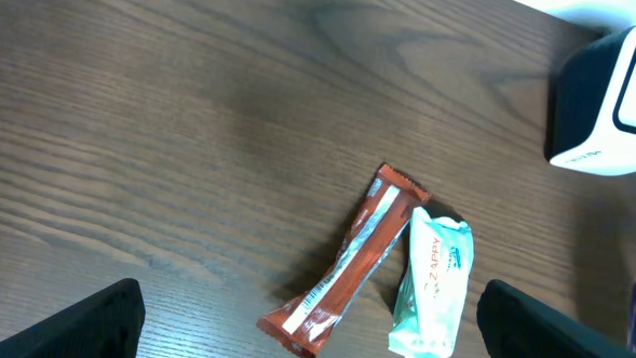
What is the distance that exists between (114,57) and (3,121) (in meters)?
0.096

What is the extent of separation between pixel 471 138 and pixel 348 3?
0.178m

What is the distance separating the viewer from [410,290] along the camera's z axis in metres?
0.276

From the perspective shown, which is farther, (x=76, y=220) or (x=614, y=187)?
(x=614, y=187)

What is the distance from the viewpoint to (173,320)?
27.1cm

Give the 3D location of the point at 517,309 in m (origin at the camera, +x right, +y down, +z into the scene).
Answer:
(0.045, 0.029, 0.079)

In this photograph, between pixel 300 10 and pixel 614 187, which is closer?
pixel 300 10

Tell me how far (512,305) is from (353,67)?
0.282 m

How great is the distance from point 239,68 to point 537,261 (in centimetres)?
33.7

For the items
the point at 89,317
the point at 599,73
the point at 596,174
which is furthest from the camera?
the point at 596,174

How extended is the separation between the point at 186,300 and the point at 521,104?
1.211ft

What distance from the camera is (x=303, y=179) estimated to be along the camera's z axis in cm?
30.7

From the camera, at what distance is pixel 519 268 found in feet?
1.115

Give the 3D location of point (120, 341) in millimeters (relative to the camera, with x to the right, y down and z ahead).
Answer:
(-49, 40, 85)

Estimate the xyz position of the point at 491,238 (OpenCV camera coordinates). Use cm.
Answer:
(16.6, 5.7, 33.8)

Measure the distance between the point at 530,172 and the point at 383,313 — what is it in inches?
8.09

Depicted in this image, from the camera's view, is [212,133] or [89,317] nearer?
[89,317]

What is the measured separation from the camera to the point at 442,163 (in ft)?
1.104

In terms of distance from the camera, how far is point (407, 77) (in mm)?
340

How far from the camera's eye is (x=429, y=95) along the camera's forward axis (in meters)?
0.343

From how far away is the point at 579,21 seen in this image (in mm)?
388

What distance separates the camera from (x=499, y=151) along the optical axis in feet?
1.152

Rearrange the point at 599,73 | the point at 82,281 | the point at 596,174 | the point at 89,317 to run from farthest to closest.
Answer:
the point at 596,174
the point at 599,73
the point at 82,281
the point at 89,317
